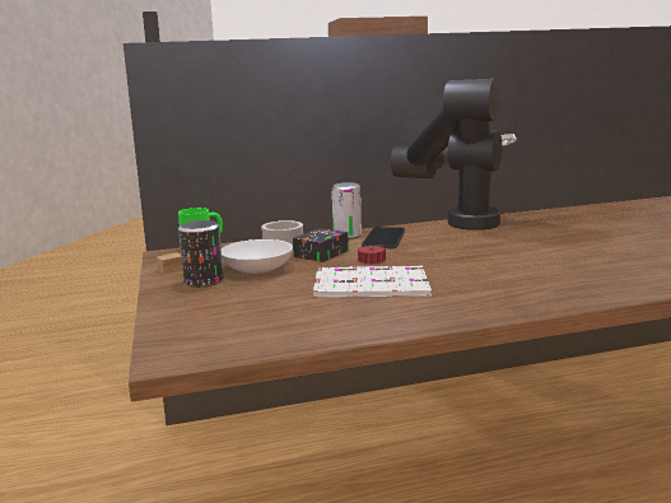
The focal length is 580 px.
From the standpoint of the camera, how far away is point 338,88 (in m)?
1.68

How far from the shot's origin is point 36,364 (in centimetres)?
221.2

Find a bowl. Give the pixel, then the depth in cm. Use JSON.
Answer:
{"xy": [256, 251], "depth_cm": 119.2}

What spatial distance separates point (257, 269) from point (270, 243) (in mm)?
124

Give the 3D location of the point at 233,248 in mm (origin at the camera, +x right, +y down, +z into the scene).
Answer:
(-209, -6, 1171)

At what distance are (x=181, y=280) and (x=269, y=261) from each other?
173mm

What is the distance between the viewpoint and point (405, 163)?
157.2 cm

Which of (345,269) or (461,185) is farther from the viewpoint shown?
(461,185)

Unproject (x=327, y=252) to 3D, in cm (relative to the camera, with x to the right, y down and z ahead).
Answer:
(-1.7, 0.2, 117.9)

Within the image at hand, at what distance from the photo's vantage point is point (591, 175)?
200.7 cm

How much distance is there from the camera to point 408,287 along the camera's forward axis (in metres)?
0.99

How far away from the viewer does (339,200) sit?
1311 millimetres

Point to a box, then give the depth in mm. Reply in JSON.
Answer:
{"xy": [321, 245], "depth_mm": 1160}

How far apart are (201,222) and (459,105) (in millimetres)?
631

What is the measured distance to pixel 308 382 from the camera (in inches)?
74.92

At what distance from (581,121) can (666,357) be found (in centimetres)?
91.7

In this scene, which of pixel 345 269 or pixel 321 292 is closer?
pixel 321 292

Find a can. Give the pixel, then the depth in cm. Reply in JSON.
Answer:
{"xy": [346, 209], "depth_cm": 131.2}

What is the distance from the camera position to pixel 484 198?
138.3cm
